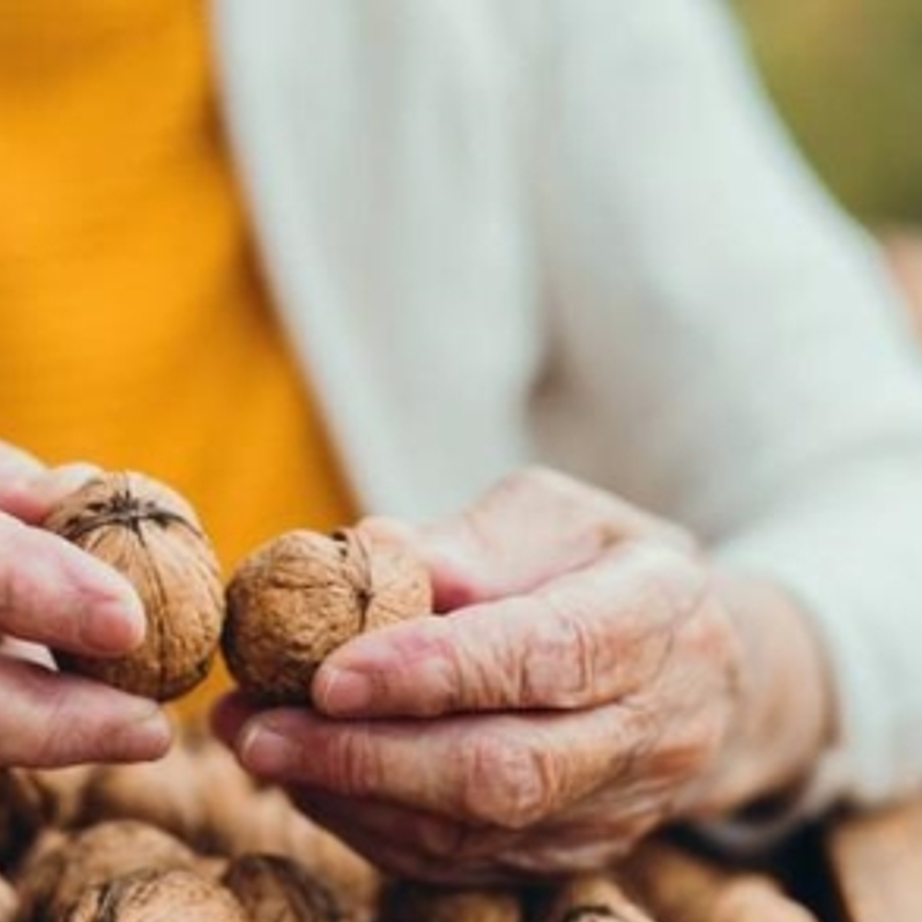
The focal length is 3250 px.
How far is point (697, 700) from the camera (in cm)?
63.9
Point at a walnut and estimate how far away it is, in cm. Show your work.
Location: (155, 574)
Opposite edges: (118, 473), (184, 693)
Size in the image = sqrt((184 - 118)^2 + (693 - 473)^2) = 230 px
Actual size: about 4.1 cm
Distance from the camera = focal length * actual size / size in the image = 3250 * 4.1 / 230 = 57.9 cm
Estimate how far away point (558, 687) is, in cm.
59.6
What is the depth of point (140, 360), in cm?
83.3
